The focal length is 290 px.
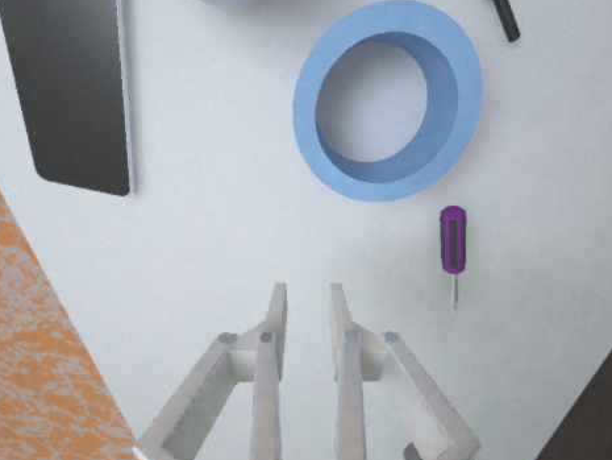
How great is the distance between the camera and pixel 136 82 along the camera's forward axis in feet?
0.636

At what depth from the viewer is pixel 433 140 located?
173 mm

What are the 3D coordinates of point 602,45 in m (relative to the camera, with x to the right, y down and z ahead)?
(0.184, -0.114, 0.172)

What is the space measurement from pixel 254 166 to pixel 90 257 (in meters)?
0.180

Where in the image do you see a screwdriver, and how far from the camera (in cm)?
[453, 247], 22.3 cm

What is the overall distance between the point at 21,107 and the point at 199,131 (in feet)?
0.383

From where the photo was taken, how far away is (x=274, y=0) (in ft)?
0.556

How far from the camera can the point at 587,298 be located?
0.266 m

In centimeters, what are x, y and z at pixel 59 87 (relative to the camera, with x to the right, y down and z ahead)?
(-16.1, -9.3, 19.0)

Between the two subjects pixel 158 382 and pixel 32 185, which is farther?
pixel 158 382

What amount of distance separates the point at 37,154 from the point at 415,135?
0.901 feet

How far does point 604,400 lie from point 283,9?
69.7 centimetres

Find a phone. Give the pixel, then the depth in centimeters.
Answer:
(73, 75), 18.6 centimeters

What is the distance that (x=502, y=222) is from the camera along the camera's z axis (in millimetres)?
232

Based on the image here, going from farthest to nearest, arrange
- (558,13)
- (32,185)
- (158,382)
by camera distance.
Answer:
(158,382) > (32,185) > (558,13)

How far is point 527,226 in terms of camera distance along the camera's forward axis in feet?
0.763

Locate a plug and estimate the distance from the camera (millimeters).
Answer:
(500,1), 158 millimeters

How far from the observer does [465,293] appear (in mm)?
268

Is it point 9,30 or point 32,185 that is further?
point 32,185

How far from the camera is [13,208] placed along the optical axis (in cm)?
24.4
